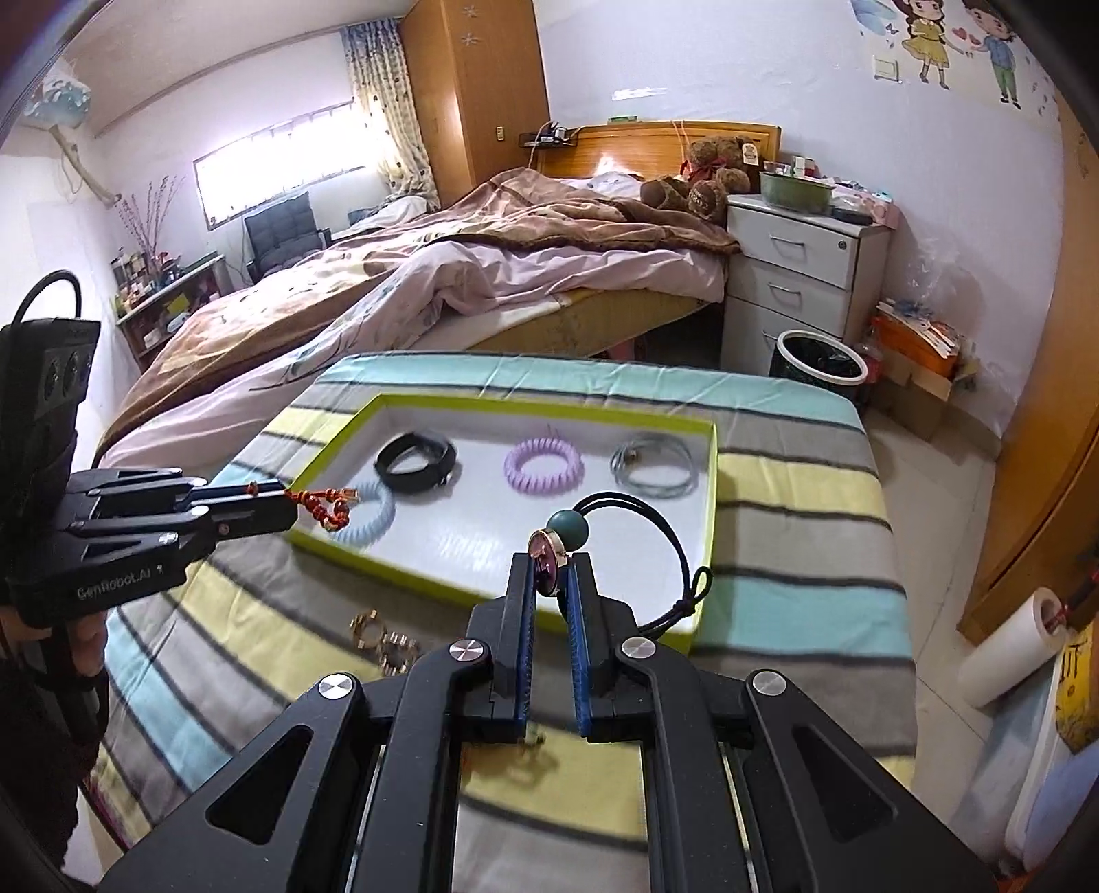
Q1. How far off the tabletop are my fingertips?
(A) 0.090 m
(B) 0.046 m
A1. A

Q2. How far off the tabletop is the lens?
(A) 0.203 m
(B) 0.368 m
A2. A

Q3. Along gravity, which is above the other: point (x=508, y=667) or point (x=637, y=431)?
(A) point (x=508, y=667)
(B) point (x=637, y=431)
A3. A

